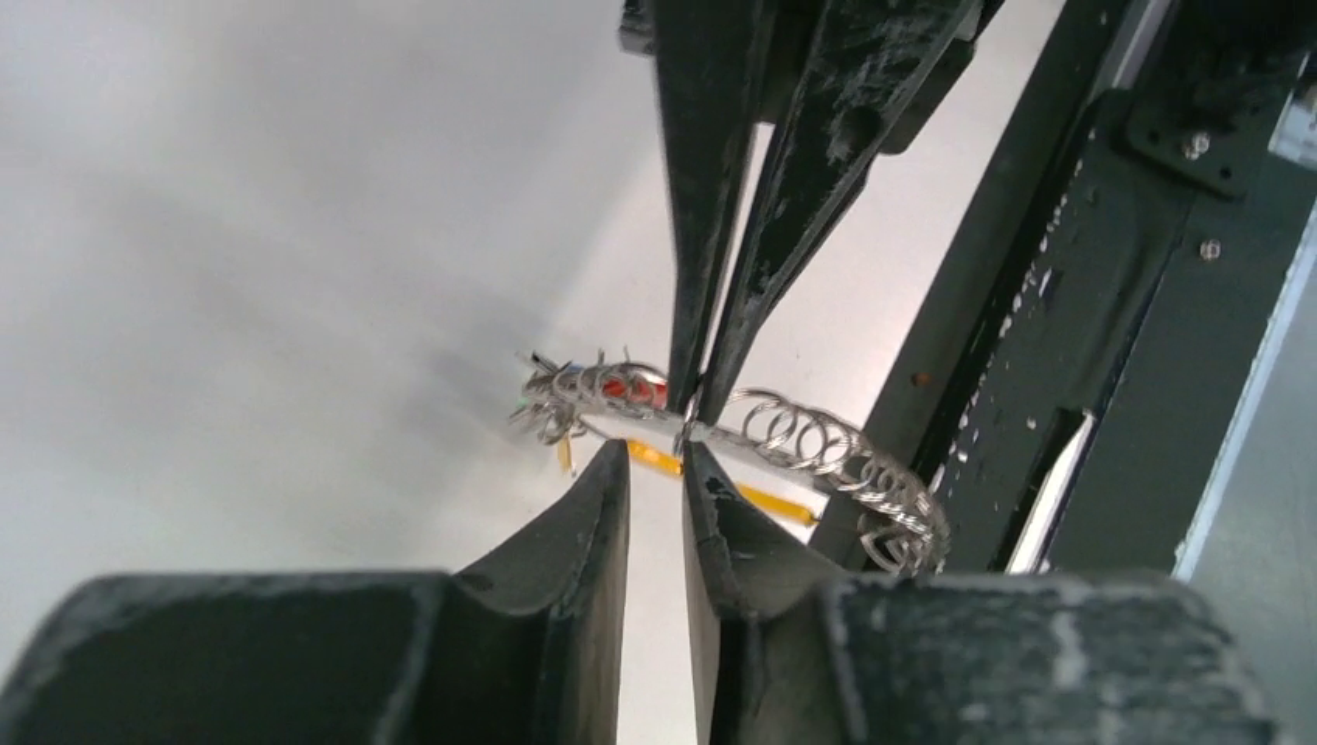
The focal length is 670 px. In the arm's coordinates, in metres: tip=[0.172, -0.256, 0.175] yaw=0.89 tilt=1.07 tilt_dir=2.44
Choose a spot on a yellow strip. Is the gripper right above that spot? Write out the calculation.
Yellow strip: pixel (802, 516)
Going straight down, the gripper lands at: (645, 481)
Offset right in the picture ≈ 0.073 m
Offset up in the picture ≈ -0.017 m
Picture right, in the arm's axes = (cos(yaw), sin(yaw)) = (cos(0.89), sin(0.89)) = (0.629, 0.777)
Picture up, in the arm's axes = (-sin(yaw), cos(yaw)) = (-0.777, 0.629)
Move = offset right · picture right + offset up · picture up = 0.073 · (0.629, 0.777) + (-0.017) · (-0.777, 0.629) = (0.059, 0.046) m
New position = tip + move = (0.172, -0.256) + (0.059, 0.046) = (0.231, -0.210) m
Length of the move = √(0.059² + 0.046²) = 0.075 m
Lined up (within 0.02 m)? 0.075 ≥ 0.02, so no
